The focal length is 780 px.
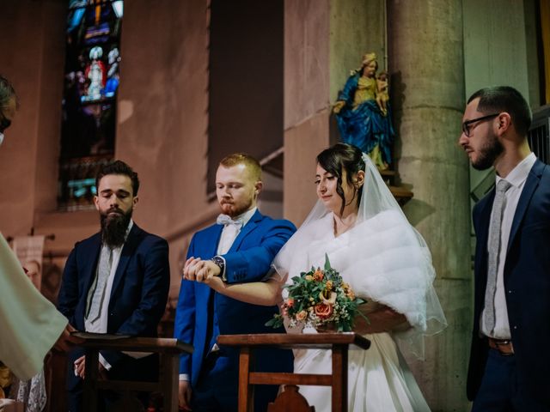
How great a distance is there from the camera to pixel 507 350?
10.2 feet

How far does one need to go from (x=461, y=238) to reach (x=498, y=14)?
213 cm

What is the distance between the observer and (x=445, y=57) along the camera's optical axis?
6398 millimetres

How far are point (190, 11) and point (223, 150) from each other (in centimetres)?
202

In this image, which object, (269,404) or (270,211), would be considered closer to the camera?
(269,404)

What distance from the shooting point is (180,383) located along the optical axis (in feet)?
12.8

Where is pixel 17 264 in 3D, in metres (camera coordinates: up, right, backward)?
(-0.23, -1.01, -3.04)

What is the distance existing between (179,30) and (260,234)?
6.36 meters

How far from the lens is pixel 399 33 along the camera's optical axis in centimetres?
648

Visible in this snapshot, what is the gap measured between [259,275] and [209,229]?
562 millimetres

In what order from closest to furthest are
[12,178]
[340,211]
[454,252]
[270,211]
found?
[340,211], [454,252], [270,211], [12,178]

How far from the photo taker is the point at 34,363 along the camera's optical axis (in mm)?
2967

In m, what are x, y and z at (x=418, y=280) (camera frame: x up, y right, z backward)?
(-0.34, 0.66, -3.55)

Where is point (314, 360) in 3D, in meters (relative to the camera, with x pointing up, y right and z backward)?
(-0.74, 0.19, -3.68)

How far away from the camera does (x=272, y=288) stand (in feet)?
12.7

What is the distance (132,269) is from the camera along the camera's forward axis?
4.29 metres

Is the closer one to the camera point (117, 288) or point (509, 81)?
point (117, 288)

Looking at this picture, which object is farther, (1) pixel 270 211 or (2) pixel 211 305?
(1) pixel 270 211

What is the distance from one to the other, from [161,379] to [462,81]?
13.8ft

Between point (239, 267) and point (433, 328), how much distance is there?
3.22 ft

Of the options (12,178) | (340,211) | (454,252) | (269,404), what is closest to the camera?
(269,404)

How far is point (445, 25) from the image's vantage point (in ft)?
21.1

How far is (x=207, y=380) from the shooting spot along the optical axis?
152 inches
